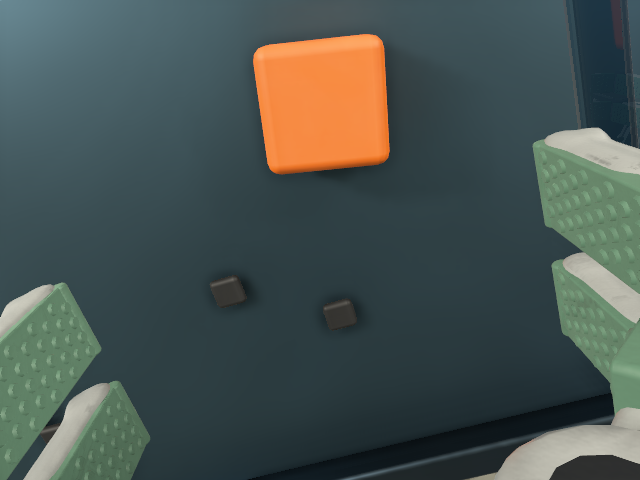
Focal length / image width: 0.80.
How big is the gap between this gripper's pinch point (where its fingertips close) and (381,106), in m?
0.131

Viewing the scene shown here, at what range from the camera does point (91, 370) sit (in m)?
0.328

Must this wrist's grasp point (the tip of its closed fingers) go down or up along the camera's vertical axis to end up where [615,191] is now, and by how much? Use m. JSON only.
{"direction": "up", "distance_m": 0.024}

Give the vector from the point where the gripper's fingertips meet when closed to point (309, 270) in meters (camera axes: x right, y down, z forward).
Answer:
(-0.006, 0.001, 0.174)

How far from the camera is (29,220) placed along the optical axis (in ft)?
0.952

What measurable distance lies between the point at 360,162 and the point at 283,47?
6.1 cm

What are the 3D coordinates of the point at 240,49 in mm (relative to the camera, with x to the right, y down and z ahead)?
(-40, -95, 257)

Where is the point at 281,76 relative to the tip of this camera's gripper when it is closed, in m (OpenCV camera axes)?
(-0.017, -0.088, 0.097)

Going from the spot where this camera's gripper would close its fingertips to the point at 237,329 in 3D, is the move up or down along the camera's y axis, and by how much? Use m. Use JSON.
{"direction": "down", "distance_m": 0.038}

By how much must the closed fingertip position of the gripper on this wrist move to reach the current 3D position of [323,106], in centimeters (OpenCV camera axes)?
(0.2, -7.6, 10.2)

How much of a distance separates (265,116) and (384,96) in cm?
5.4

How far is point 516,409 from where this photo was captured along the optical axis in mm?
340

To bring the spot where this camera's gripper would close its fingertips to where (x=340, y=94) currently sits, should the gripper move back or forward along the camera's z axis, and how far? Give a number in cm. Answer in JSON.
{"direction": "forward", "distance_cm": 10.0}

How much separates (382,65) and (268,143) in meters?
0.061

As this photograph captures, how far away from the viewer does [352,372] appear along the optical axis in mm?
329

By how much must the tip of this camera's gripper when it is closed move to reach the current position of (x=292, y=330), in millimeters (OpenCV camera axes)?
(-17, 39, 189)

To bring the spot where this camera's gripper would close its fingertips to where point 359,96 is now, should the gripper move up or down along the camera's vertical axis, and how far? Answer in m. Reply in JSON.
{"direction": "up", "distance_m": 0.080}

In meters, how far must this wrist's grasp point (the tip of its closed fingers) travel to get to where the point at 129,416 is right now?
0.058

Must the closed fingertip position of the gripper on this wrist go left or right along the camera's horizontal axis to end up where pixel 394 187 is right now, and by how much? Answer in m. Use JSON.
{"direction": "right", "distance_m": 0.041}

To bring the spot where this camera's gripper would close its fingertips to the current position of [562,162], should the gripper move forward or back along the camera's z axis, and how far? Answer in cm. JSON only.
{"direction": "back", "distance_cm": 2.8}
